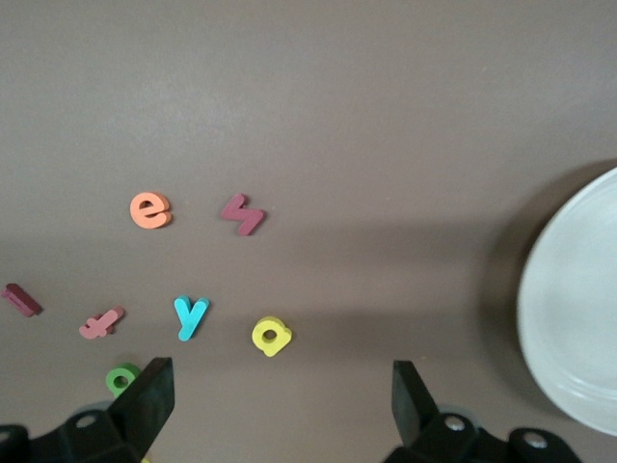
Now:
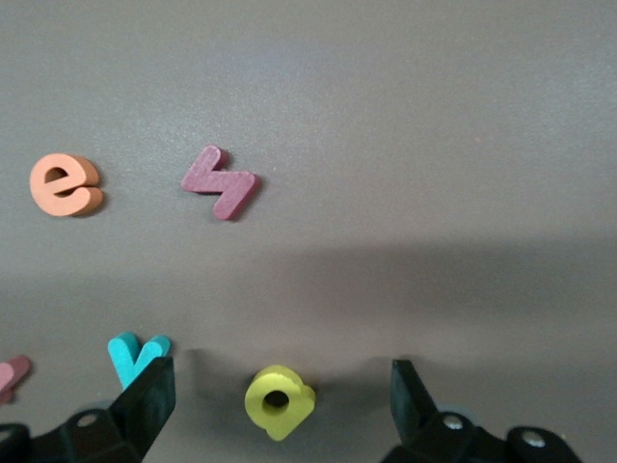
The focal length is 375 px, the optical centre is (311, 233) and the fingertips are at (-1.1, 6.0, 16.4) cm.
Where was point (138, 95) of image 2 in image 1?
[195, 159]
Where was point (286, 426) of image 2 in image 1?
[275, 349]
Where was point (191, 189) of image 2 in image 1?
[225, 218]
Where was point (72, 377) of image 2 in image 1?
[150, 320]
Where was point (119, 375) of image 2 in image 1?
[180, 319]
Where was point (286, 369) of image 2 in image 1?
[276, 318]
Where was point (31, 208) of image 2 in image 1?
[130, 223]
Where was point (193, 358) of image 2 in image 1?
[222, 310]
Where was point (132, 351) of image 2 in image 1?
[188, 306]
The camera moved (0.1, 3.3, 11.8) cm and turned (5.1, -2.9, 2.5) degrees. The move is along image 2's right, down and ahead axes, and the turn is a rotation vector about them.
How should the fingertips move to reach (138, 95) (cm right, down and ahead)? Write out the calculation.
Same point in image 1: (195, 159)
Lens distortion: small
Corrected for the turn = (195, 159) rotated by (-5.1, 2.9, -2.5) degrees = (215, 199)
Disparity in y = 199 - 95 = 104 px
Pixels from centre = 199 - 233 = -34 px
Depth = (focal length * move down - pixels from centre * move ahead) / disparity = (375 * 3.3 - (-34) * 11.8) / 104 = (1237.5 - (-401.2)) / 104 = 1638.7 / 104 = 15.8 cm
Right of the camera = (x - centre x) * depth / focal length = (138 - 311) * 15.8 / 375 = -7.3 cm
Down from the camera = (y - centre y) * depth / focal length = (95 - 233) * 15.8 / 375 = -5.8 cm
From the fingertips = (right, down, depth) - fingertips = (-7.3, -5.8, 15.8) - (-1.1, 6.0, 16.4) = (-6.2, -11.8, -0.6) cm
Between the fingers? no
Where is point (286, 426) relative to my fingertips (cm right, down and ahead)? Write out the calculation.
Same point in image 1: (275, 349)
Lens distortion: small
Corrected for the turn = (275, 349) rotated by (-5.1, 2.9, -2.5) degrees = (299, 387)
Disparity in y = 387 - 426 = -39 px
Pixels from centre = 387 - 233 = 154 px
Depth = (focal length * move down - pixels from centre * move ahead) / disparity = (375 * 3.3 - 154 * 11.8) / (-39) = (1237.5 - 1817.2) / (-39) = -579.7 / (-39) = 14.9 cm
Right of the camera = (x - centre x) * depth / focal length = (286 - 311) * 14.9 / 375 = -1.0 cm
Down from the camera = (y - centre y) * depth / focal length = (426 - 233) * 14.9 / 375 = 7.7 cm
From the fingertips = (right, down, depth) - fingertips = (-1.0, 7.7, 14.9) - (-1.1, 6.0, 16.4) = (0.1, 1.7, -1.5) cm
Between the fingers? maybe
